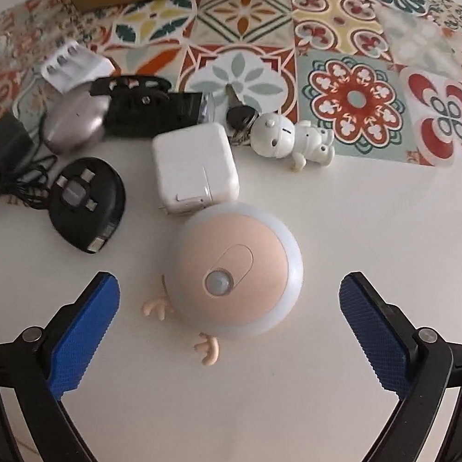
Prompt: When swapping the white figurine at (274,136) and the white battery charger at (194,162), which object travels toward the right of the frame: the white figurine or the white battery charger?
Response: The white battery charger.

Prompt: If you extend the line from the white battery charger through the white figurine beyond the white figurine, does it keep heading left or right horizontally?
Response: Right.

